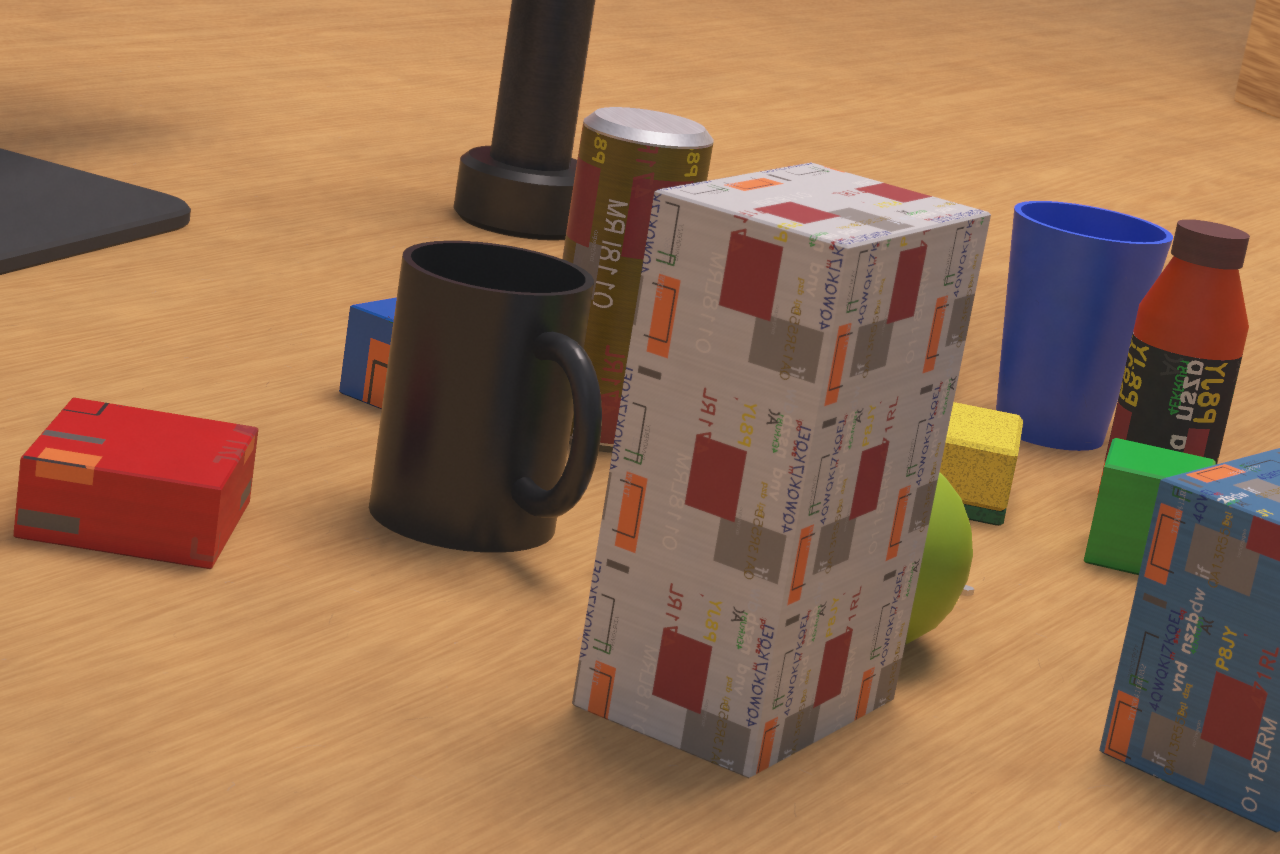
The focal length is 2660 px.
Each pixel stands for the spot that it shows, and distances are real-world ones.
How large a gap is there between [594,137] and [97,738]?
0.38 m

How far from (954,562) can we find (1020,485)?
24.4 cm

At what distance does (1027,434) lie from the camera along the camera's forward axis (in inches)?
47.14

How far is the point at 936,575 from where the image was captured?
89.2 centimetres

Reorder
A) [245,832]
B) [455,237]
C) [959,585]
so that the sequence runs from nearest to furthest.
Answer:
[245,832] < [959,585] < [455,237]

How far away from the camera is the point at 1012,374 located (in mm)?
1197

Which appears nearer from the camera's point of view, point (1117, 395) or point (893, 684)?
point (893, 684)

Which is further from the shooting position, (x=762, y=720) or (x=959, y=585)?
(x=959, y=585)

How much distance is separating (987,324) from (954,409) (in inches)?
11.55

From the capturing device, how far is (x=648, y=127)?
3.462ft

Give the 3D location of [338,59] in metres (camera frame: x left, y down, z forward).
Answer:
(0.207, -0.252, 1.826)

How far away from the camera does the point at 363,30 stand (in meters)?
1.95

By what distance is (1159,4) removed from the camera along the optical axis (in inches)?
114.04

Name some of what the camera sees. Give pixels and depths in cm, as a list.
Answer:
- bottle [1187, 345]: 109.2 cm

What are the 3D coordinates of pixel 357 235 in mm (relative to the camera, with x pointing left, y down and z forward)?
(145, -98, 1367)

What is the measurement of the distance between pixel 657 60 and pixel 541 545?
110.7cm

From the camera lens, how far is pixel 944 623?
3.149 ft

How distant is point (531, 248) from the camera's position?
4.589 feet
